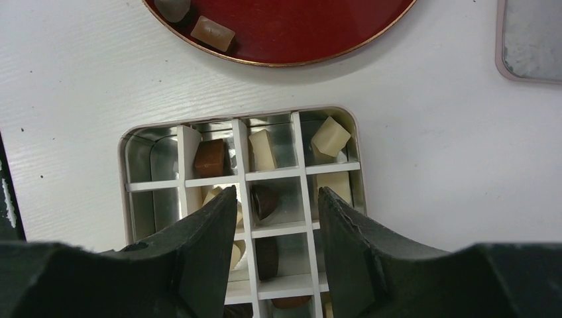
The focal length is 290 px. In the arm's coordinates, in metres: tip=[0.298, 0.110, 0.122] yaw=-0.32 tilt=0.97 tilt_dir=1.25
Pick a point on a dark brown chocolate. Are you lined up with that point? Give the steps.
Dark brown chocolate: at (209, 156)
Spot straight below the gripper: (277, 188)
Gap right in the picture ≈ -0.055 m
Gap up in the picture ≈ 0.027 m
Picture right, in the arm's axes = (cos(yaw), sin(yaw)) = (cos(-0.32), sin(-0.32)) = (0.949, -0.315)
Picture up, in the arm's axes = (-sin(yaw), cos(yaw)) = (0.315, 0.949)
Move = gap right * picture right + gap up * picture up = -0.055 * (0.949, -0.315) + 0.027 * (0.315, 0.949) = (-0.044, 0.043) m
Target = tip + move = (0.298, 0.110) + (-0.044, 0.043) = (0.254, 0.153) m
Length of the move = sqrt((-0.044)^2 + 0.043^2) = 0.062 m
Lined up (within 0.02 m)? 0.062 >= 0.02, so no
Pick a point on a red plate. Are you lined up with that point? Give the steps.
Red plate: at (293, 32)
Spot straight below the gripper: (277, 188)
Gap right in the picture ≈ 0.016 m
Gap up in the picture ≈ 0.146 m
Picture right, in the arm's axes = (cos(yaw), sin(yaw)) = (cos(-0.32), sin(-0.32)) = (0.949, -0.315)
Picture up, in the arm's axes = (-sin(yaw), cos(yaw)) = (0.315, 0.949)
Move = gap right * picture right + gap up * picture up = 0.016 * (0.949, -0.315) + 0.146 * (0.315, 0.949) = (0.061, 0.134) m
Target = tip + move = (0.298, 0.110) + (0.061, 0.134) = (0.359, 0.244) m
Length of the move = sqrt(0.061^2 + 0.134^2) = 0.147 m
Lined up (within 0.02 m)? 0.147 >= 0.02, so no
